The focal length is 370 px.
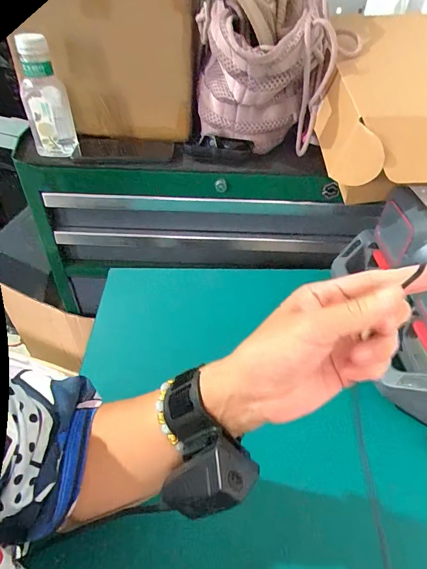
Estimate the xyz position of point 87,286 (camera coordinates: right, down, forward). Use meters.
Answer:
(-0.254, 0.003, 0.738)

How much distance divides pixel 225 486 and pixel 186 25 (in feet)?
1.957

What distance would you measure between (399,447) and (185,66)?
0.646 metres

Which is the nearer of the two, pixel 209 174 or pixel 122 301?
pixel 209 174

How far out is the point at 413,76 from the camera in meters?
0.541

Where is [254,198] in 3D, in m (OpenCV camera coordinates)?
(0.069, -0.142, 0.607)

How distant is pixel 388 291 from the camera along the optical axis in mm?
214

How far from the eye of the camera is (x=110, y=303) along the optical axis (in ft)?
2.068

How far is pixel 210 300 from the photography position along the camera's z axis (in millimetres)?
637

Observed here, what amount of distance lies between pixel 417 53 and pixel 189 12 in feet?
1.111

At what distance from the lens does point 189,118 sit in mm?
715

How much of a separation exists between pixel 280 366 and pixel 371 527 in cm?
25.0

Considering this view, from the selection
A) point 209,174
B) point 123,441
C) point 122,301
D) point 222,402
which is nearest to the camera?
point 222,402

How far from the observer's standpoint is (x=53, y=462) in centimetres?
26.5

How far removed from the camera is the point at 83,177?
581 millimetres

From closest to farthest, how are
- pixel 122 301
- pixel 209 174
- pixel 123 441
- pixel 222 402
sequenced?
pixel 222 402 < pixel 123 441 < pixel 209 174 < pixel 122 301

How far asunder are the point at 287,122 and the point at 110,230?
35.2cm

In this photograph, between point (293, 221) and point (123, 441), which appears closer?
point (123, 441)

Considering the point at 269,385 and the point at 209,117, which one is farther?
the point at 209,117

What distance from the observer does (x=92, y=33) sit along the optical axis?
0.592m

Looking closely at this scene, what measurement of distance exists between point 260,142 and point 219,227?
0.158m

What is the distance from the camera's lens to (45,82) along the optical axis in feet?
1.708

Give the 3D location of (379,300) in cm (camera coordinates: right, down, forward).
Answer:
(9.7, 0.9, 21.3)
